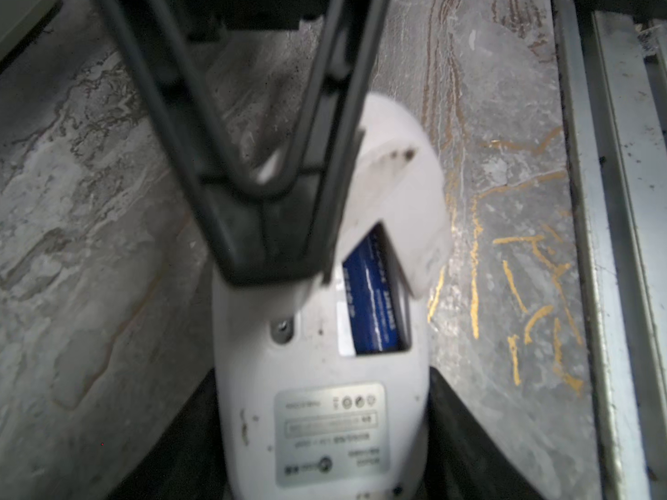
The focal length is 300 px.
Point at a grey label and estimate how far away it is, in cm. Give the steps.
Pixel: (331, 423)
Endpoints: (276, 439), (388, 428)
Size in pixels = sqrt((388 - 276)**2 + (439 - 428)**2) = 113 px
Physical size ~ 2.7 cm
Distance from the camera = focal length * physical size / size in pixels = 300 * 2.7 / 113 = 7.2 cm
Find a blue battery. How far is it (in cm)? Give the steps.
Pixel: (368, 289)
Endpoints: (347, 295), (390, 288)
Size in pixels = sqrt((390 - 347)**2 + (295 - 288)**2) = 44 px
Physical size ~ 1.2 cm
Distance from the camera = focal length * physical size / size in pixels = 300 * 1.2 / 44 = 8.2 cm
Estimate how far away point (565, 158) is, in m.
0.13
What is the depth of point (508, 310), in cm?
11.0
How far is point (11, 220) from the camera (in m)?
0.12
